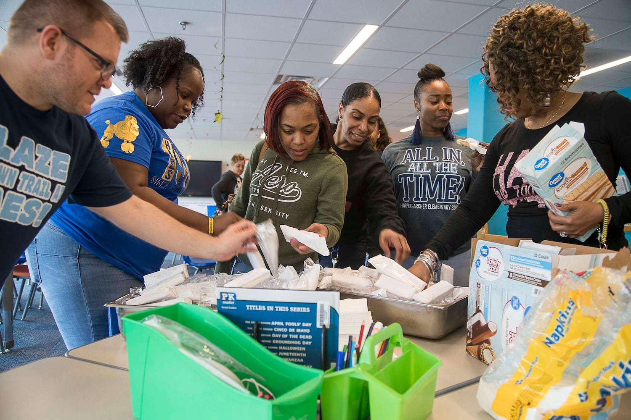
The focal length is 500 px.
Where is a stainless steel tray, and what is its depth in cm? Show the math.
Location: (415, 314)
Opposite edges: (339, 297), (465, 321)
Span in pixels = √((465 - 339)² + (321 - 297)²) = 128 px
True span ≈ 27.6 cm
Depth = focal length × true span / span in pixels = 500 × 27.6 / 128 = 107.8 cm
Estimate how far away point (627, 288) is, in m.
0.75
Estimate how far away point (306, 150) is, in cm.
157.8
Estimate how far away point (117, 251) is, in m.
1.32
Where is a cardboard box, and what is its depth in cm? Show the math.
Location: (513, 286)
Opposite edges: (466, 342), (562, 242)
Span in pixels = √((562 - 466)² + (342 - 242)²) = 139 px
True span ≈ 25.9 cm
Depth = focal length × true span / span in pixels = 500 × 25.9 / 139 = 93.2 cm
